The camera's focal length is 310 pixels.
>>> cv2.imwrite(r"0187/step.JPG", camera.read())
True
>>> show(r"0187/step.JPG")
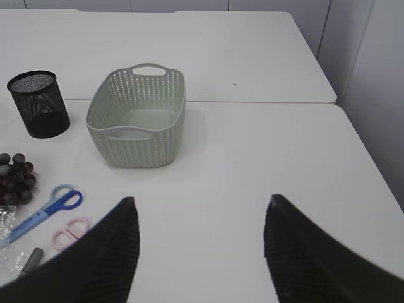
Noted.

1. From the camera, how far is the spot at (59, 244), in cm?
42.7 centimetres.
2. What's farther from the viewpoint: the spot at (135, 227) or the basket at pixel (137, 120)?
The basket at pixel (137, 120).
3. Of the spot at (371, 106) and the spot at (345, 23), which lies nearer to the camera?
The spot at (371, 106).
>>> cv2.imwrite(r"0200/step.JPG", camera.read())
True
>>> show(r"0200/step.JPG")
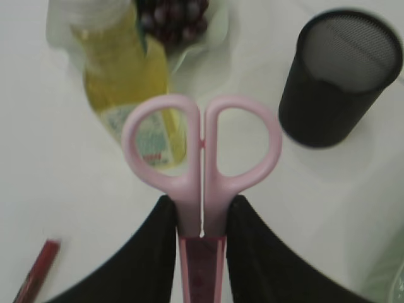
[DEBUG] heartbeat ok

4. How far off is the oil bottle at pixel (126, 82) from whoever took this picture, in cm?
20.9 centimetres.
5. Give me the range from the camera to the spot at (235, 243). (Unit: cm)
9.9 centimetres.
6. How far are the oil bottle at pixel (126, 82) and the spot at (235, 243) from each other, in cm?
14.6 centimetres.
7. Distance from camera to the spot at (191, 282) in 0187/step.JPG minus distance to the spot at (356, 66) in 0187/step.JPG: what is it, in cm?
-37.1 centimetres.
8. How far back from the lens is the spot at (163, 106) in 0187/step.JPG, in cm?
66.5 centimetres.
